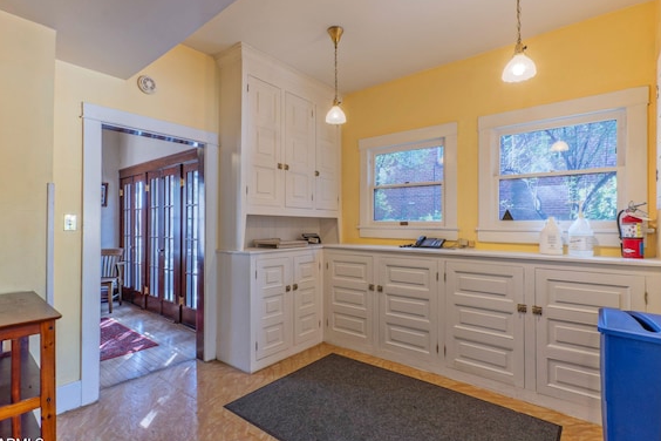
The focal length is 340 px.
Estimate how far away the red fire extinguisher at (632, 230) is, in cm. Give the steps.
Edges: (632, 202), (632, 258)
Real span ≈ 38.0 cm
Span in pixels = 258 - 202 = 56 px
Depth = focal length · real span / span in pixels = 340 · 38.0 / 56 = 230.7 cm
